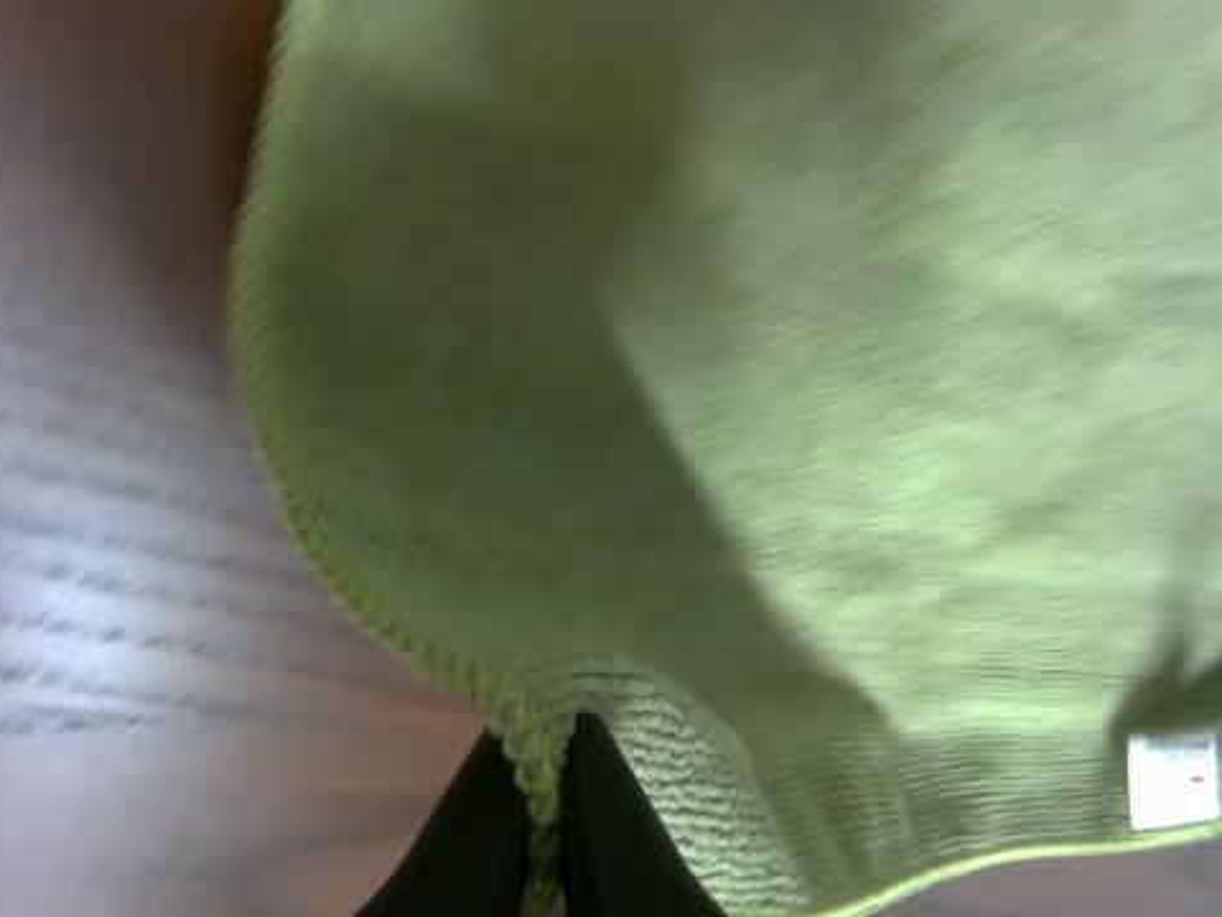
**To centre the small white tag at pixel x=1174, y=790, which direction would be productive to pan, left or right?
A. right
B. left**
A. right

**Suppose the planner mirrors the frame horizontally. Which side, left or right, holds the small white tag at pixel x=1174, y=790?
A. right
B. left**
B. left

